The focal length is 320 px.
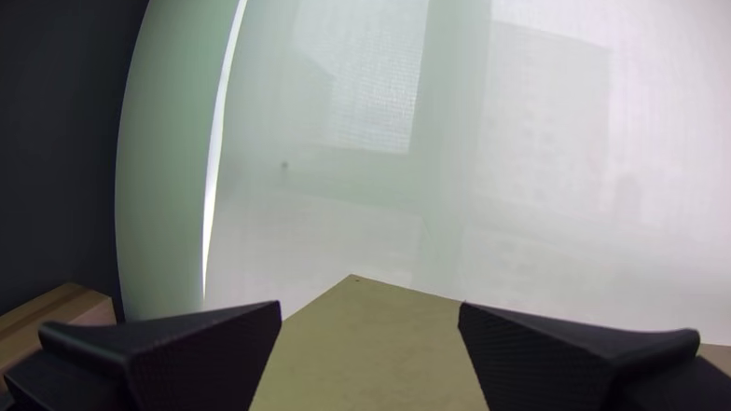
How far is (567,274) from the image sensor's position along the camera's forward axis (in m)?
0.495

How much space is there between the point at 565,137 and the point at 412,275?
0.383m

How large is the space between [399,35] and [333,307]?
50.8 cm

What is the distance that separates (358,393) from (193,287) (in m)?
0.715

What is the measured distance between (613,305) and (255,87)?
2.904ft

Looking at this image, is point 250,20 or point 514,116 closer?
point 514,116

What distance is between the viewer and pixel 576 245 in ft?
1.600

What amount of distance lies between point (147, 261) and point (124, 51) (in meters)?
0.777

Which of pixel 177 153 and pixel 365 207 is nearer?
pixel 365 207

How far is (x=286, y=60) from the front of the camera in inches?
25.55

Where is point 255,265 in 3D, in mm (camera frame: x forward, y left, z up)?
(706, 255, -135)

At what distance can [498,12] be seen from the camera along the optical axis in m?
0.502

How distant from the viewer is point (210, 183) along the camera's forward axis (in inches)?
29.30

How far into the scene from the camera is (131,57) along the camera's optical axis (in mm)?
874

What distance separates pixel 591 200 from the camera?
1.558 ft

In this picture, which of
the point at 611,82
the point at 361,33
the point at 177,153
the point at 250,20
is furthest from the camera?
the point at 177,153

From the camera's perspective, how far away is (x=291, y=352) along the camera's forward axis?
327 millimetres

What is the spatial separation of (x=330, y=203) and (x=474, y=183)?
10.86 inches

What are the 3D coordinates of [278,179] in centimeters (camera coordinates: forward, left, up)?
(67.1, 18.5, 5.7)

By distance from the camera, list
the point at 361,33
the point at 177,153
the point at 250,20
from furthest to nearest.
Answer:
the point at 177,153, the point at 250,20, the point at 361,33

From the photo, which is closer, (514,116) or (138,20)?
(514,116)

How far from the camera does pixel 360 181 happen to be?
0.611m

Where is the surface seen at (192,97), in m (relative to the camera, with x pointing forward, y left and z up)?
(0.759, 0.472, 0.304)
